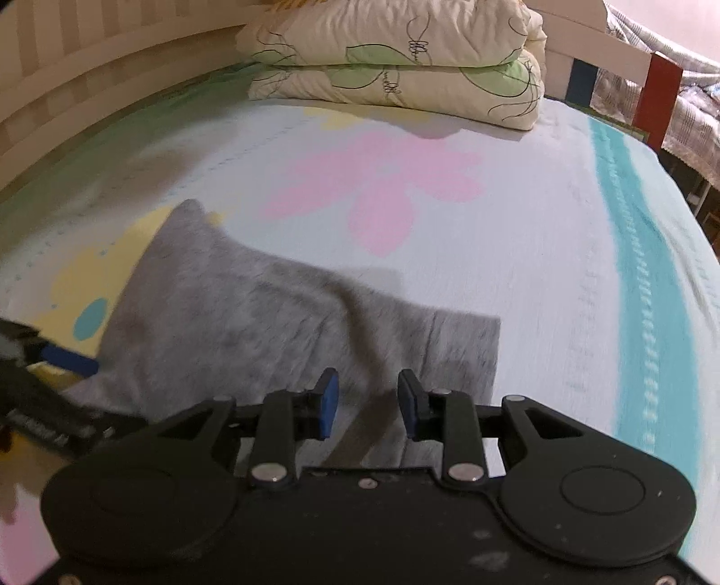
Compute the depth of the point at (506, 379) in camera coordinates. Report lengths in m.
~0.229 m
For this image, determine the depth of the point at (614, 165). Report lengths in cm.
~51.5 cm
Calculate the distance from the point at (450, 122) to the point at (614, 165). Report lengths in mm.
~362 mm
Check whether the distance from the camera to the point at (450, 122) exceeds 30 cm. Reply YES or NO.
YES
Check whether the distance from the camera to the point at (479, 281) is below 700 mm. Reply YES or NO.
YES
